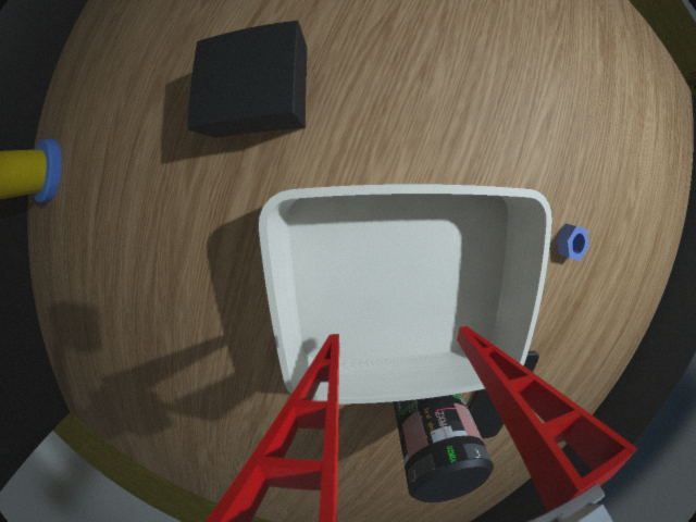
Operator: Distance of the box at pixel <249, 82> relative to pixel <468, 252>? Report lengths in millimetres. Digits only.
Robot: 212
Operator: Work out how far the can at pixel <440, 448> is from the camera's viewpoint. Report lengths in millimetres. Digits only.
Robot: 145
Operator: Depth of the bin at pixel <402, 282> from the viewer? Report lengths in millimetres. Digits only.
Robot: 218
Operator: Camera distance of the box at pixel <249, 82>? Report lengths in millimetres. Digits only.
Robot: 139
